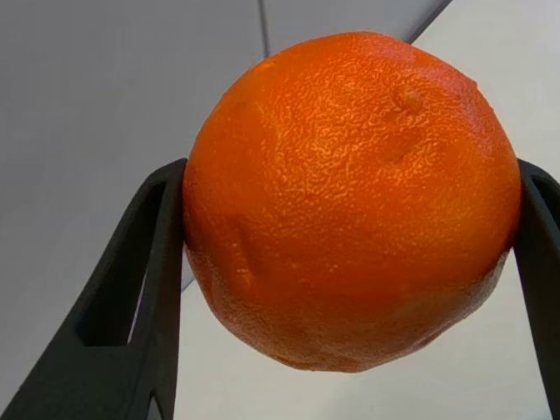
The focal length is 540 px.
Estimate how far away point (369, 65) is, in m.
0.10
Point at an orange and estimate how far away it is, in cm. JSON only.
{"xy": [352, 178], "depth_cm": 8.8}
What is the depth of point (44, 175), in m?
0.25
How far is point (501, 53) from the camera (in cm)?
56.1
